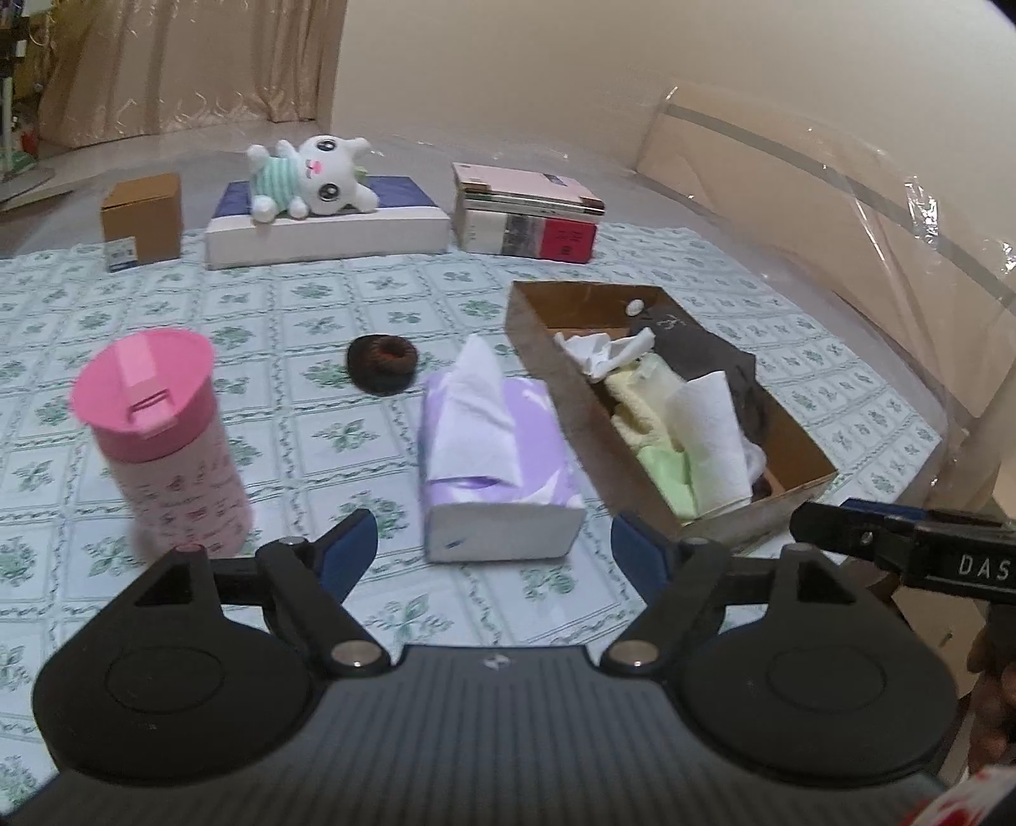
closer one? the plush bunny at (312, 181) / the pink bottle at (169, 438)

the pink bottle

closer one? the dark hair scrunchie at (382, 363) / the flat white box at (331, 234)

the dark hair scrunchie

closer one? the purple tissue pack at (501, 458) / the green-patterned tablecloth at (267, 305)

the purple tissue pack

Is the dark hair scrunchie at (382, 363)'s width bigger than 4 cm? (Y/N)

Y

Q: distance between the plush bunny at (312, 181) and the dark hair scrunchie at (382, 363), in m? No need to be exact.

approximately 0.33 m

